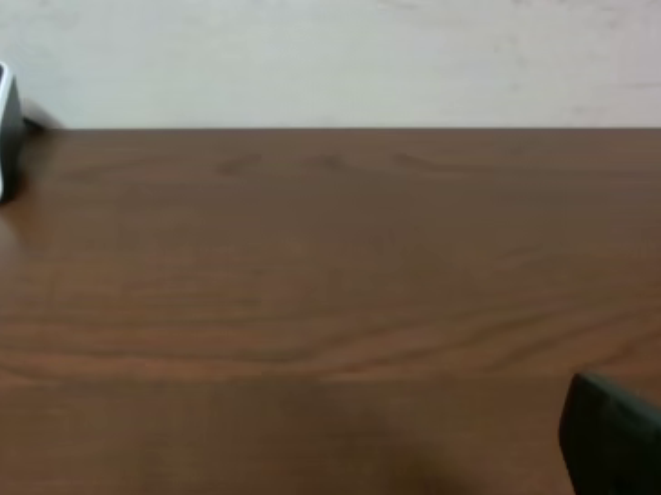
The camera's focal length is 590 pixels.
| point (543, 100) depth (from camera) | 63.7 centimetres |
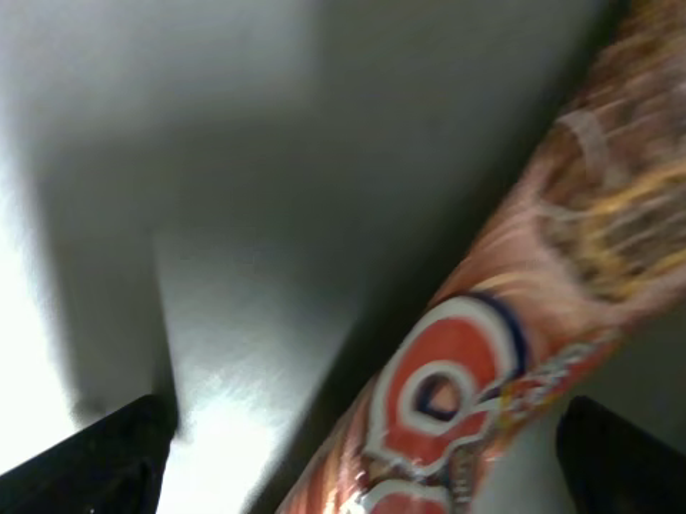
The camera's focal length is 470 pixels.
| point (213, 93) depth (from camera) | 8.4 centimetres |
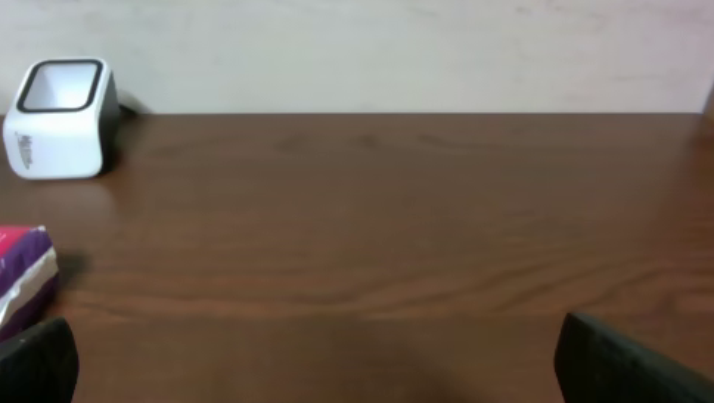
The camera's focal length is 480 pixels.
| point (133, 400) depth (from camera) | 25.8 centimetres |
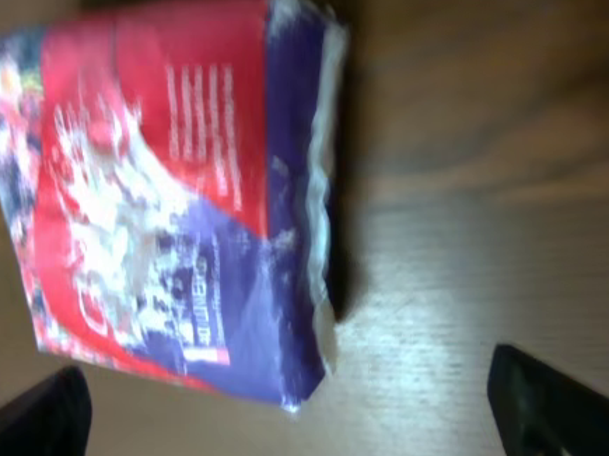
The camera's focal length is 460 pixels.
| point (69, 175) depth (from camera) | 14.2 centimetres |
